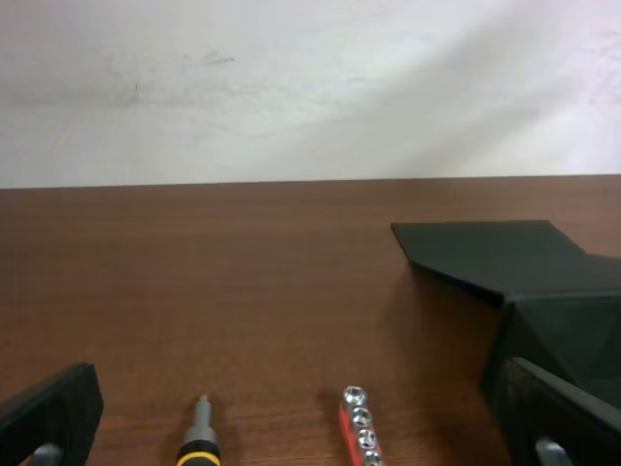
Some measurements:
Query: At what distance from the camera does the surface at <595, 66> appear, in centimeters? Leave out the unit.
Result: 61.7
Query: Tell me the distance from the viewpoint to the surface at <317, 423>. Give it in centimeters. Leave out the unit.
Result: 28.6
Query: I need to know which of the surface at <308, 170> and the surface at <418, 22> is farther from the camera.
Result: surface at <308, 170>
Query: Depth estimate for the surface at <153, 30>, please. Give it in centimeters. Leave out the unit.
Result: 53.8
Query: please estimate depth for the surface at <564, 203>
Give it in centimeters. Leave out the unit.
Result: 60.4
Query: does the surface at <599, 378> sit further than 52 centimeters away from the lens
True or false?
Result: false
